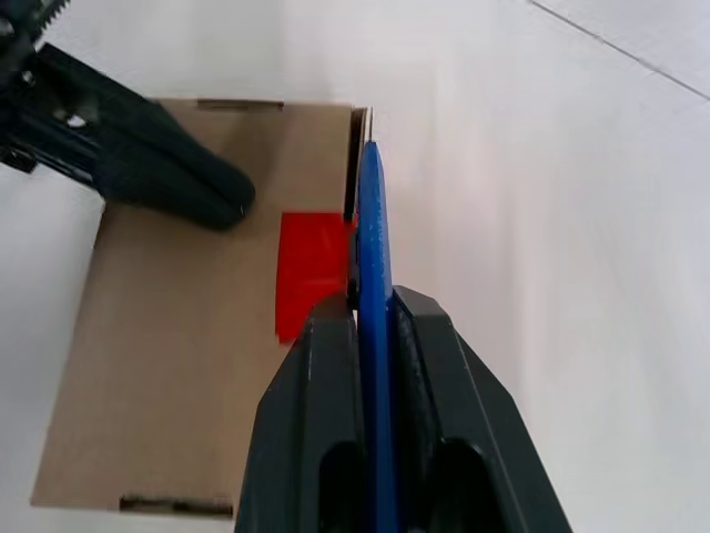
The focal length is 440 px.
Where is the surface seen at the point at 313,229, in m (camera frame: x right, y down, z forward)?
(-0.011, -0.013, 0.150)

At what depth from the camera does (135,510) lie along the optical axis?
11.9 centimetres

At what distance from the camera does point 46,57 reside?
0.128 meters

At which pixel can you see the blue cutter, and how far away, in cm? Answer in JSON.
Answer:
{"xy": [372, 245], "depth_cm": 8.9}

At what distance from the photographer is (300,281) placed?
0.143 m

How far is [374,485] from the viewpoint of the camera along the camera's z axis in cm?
6.1

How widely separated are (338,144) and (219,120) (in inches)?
1.86

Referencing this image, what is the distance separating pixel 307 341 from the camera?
6.9cm

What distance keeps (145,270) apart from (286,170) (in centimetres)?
6.0

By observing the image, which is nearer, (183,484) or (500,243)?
(183,484)

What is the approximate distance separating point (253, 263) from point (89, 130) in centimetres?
6.2

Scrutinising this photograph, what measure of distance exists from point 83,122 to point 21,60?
0.021 metres

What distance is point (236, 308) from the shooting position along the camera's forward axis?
0.465 feet

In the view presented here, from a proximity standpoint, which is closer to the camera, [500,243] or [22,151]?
[22,151]

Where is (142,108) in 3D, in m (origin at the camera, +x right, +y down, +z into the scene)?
(-0.061, -0.048, 0.130)

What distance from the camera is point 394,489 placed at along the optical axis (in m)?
0.062

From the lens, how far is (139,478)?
12.0 centimetres

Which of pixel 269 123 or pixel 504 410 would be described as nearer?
pixel 504 410
